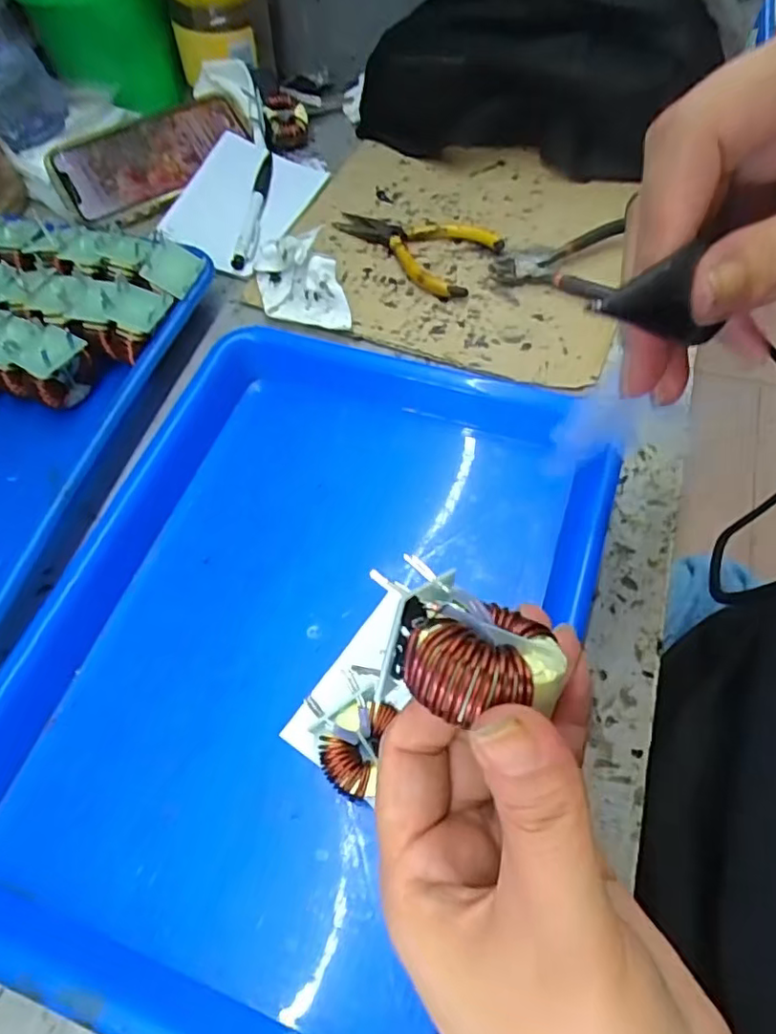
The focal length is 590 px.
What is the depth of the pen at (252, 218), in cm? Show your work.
Opposite edges: (271, 151), (235, 272)
Actual span across the view ≈ 9.7 cm
Span in pixels = √((271 - 235)² + (272 - 151)²) = 126 px
Distance from the camera = focal length · actual span / span in pixels = 590 · 9.7 / 126 = 45.4 cm
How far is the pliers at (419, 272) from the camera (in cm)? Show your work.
Opposite edges: (334, 227), (504, 244)
Actual span across the view ≈ 12.5 cm
Span in pixels = √((504 - 334)² + (244 - 227)²) = 171 px
Distance from the camera = focal length · actual span / span in pixels = 590 · 12.5 / 171 = 43.1 cm
